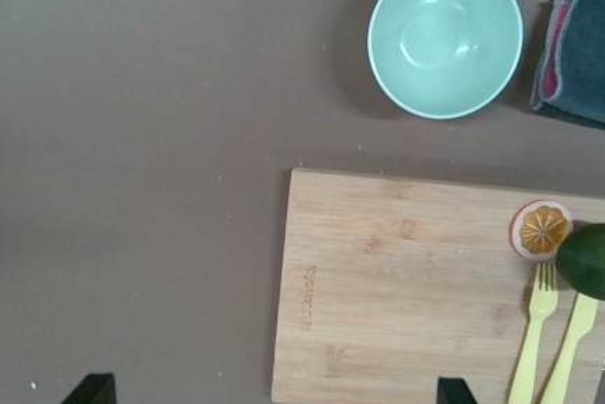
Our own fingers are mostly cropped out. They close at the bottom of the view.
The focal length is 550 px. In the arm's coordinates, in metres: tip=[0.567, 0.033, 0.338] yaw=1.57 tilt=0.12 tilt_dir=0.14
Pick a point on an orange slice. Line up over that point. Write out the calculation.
Orange slice: pixel (540, 225)
Spot straight below the gripper: (294, 174)
Gap right in the picture: about 0.223 m
Gap up in the picture: about -0.051 m
Picture right, in the arm's axes = (cos(yaw), sin(yaw)) = (cos(1.57), sin(1.57)) = (0.001, 1.000)
Picture up, in the arm's axes = (-sin(yaw), cos(yaw)) = (-1.000, 0.001)
Move = gap right * picture right + gap up * picture up = 0.223 * (0.001, 1.000) + (-0.051) * (-1.000, 0.001) = (0.051, 0.223) m
Goal = tip + move = (0.567, 0.033) + (0.051, 0.223) = (0.618, 0.256) m
Length of the move = sqrt(0.051^2 + 0.223^2) = 0.229 m
Lined up to begin with (within 0.02 m)? 0.229 >= 0.02, so no
